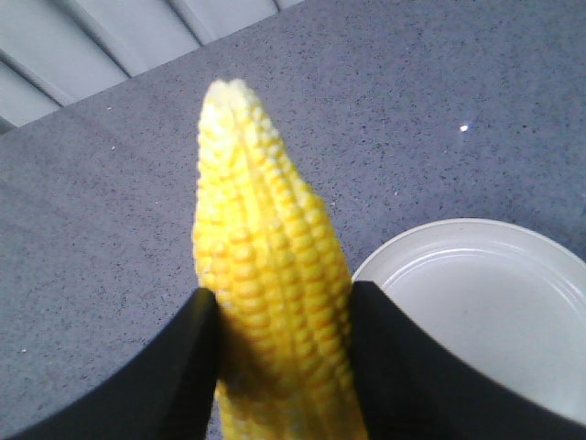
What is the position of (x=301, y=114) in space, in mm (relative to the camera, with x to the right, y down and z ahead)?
(21, -96, 502)

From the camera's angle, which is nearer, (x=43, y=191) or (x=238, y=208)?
(x=238, y=208)

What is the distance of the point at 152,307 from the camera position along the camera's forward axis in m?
0.470

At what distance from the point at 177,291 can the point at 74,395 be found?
14.4 centimetres

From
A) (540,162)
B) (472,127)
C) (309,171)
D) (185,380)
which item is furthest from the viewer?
(309,171)

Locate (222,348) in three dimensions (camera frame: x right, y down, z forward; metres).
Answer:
(-0.013, 0.033, 0.103)

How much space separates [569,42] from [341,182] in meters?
0.238

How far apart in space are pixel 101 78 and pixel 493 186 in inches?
21.69

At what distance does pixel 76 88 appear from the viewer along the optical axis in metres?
0.678

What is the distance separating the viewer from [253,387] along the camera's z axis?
3.98 inches

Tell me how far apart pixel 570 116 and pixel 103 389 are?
42.0cm

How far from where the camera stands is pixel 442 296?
35.2 cm

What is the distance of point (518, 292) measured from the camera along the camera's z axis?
1.090 ft

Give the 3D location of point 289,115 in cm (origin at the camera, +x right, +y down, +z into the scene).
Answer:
(0.8, -9.5, 50.7)

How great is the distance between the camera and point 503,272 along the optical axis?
0.340m

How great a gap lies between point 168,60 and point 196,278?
33.5 centimetres

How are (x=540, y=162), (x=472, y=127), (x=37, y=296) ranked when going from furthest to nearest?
(x=37, y=296) → (x=472, y=127) → (x=540, y=162)

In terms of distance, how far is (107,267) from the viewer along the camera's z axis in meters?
0.519

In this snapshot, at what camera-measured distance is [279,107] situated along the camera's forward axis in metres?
0.518

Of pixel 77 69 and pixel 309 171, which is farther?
pixel 77 69

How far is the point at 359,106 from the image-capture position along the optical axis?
47.4 centimetres
